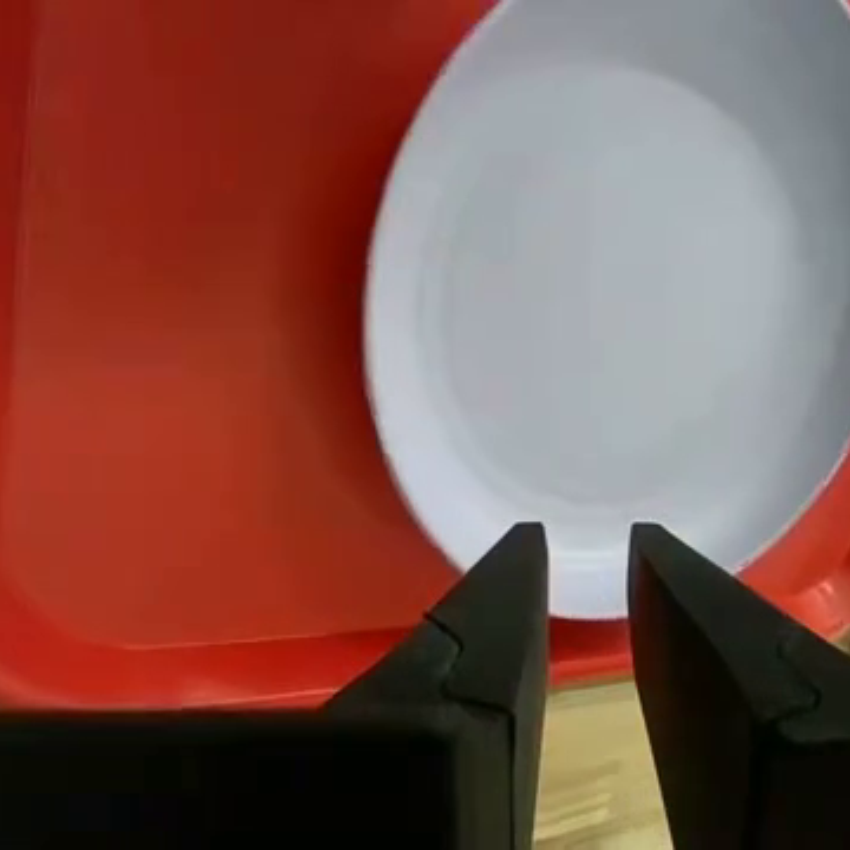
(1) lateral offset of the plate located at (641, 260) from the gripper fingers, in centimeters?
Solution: right by 3 cm
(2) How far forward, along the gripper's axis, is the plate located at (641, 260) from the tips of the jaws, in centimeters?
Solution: approx. 22 cm
